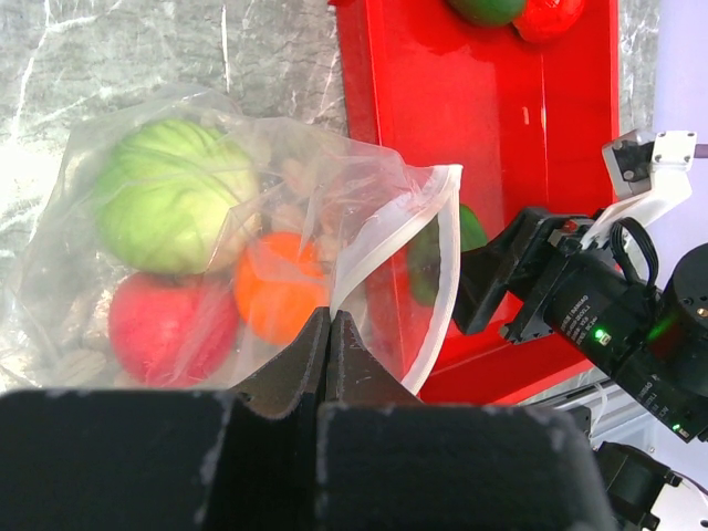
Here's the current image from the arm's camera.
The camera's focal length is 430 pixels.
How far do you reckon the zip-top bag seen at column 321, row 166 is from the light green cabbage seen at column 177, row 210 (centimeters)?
About 13.2 centimeters

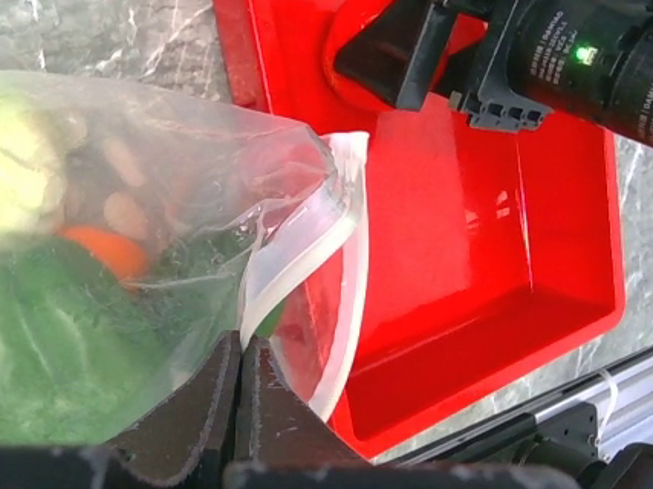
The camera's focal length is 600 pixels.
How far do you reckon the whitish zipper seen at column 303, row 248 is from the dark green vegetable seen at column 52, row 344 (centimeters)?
About 13.8 centimeters

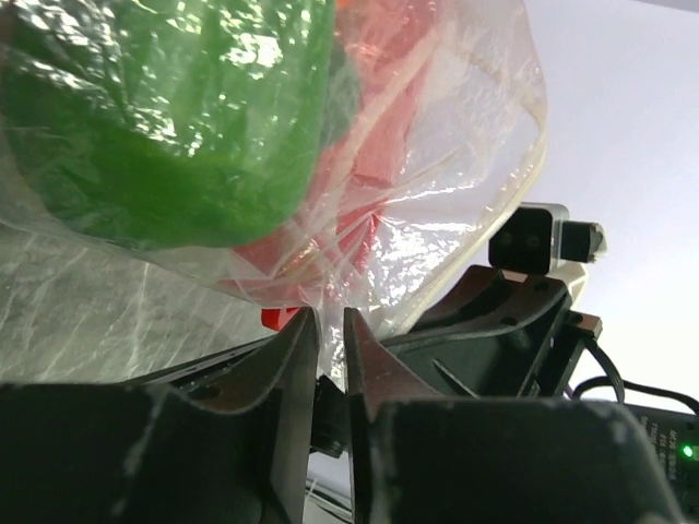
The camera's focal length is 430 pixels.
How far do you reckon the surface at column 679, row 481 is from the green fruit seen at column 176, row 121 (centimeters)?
About 27.0 centimeters

